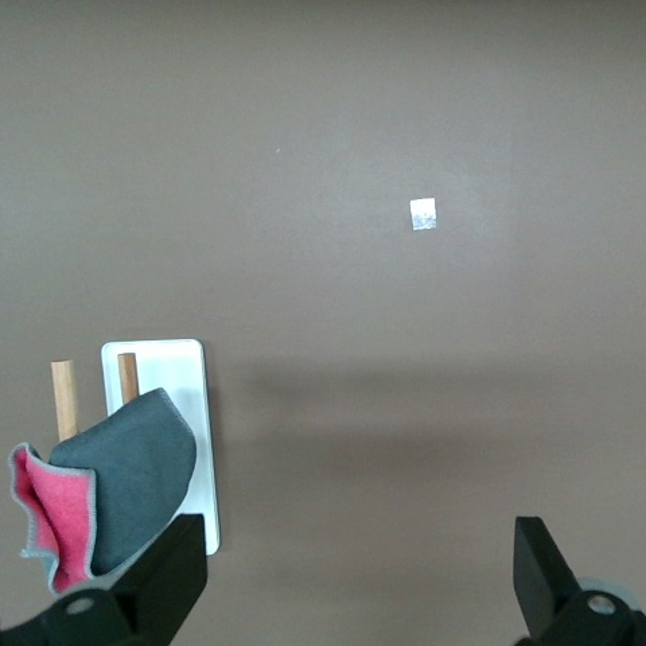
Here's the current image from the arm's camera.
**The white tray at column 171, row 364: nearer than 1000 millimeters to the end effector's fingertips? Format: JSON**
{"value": true}

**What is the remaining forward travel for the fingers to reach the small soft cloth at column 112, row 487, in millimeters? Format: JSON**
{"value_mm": 268}

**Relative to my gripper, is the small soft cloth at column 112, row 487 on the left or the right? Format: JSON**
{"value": "left"}

